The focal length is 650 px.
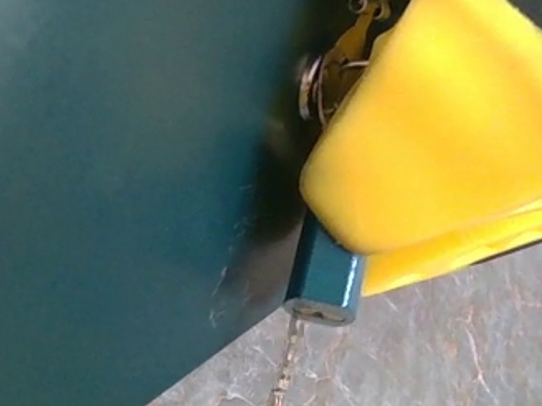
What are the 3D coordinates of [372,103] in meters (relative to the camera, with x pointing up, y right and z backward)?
(0.012, 0.013, -0.082)

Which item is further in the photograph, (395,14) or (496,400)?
(496,400)

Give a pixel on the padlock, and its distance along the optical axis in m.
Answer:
[324,284], 0.084 m

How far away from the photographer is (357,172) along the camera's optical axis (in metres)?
0.085

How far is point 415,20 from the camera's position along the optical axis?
3.12 inches

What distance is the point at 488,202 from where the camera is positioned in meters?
0.081

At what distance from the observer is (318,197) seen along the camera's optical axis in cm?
8.7

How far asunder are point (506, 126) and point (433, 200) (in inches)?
0.48

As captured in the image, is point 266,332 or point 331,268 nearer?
point 331,268

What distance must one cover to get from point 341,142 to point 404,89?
1.0 centimetres

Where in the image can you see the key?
[281, 377]

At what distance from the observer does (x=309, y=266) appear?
0.278 feet

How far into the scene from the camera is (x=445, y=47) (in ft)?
0.258

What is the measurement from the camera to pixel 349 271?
85mm

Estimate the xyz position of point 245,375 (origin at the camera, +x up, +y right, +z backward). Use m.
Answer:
(-0.064, -0.010, -0.238)

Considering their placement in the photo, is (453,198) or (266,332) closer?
(453,198)

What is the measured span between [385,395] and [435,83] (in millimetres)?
238

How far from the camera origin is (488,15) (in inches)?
3.04

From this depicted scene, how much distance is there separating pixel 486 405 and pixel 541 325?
0.145 m
